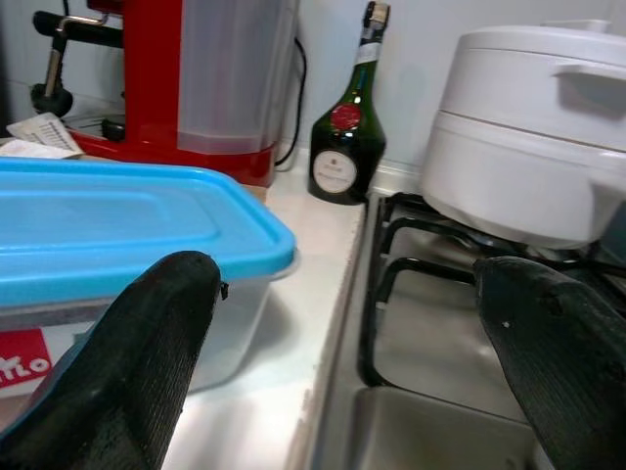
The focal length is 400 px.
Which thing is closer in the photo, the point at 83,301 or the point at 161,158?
the point at 83,301

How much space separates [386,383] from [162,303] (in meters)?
0.157

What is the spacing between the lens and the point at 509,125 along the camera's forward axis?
32.8 centimetres

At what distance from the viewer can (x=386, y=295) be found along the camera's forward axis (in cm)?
27.3

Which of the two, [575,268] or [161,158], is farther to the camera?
[161,158]

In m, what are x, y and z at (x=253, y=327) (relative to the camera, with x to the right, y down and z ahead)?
(-0.029, 0.048, 0.194)

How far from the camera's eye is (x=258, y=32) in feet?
1.328

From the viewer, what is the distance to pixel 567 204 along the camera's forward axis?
12.73 inches

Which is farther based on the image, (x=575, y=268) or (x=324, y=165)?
(x=324, y=165)

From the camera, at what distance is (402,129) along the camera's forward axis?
1.818 feet

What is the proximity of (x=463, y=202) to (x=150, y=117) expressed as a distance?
0.326 m

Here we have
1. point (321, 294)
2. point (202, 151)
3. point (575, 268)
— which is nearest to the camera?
point (321, 294)

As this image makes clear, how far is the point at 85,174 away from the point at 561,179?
0.343m

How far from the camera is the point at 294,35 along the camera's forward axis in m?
0.481

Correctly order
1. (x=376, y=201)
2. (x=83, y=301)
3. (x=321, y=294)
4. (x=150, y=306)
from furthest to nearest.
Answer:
(x=376, y=201), (x=321, y=294), (x=83, y=301), (x=150, y=306)

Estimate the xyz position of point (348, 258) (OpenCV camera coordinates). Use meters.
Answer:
(0.032, 0.026, 0.360)

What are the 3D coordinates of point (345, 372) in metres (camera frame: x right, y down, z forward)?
(0.017, 0.072, 0.201)

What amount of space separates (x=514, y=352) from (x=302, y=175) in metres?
0.509

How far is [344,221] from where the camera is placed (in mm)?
447

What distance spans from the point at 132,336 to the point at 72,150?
1.458 ft

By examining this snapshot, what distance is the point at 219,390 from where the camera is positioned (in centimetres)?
18.9

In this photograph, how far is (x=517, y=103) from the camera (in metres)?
0.322
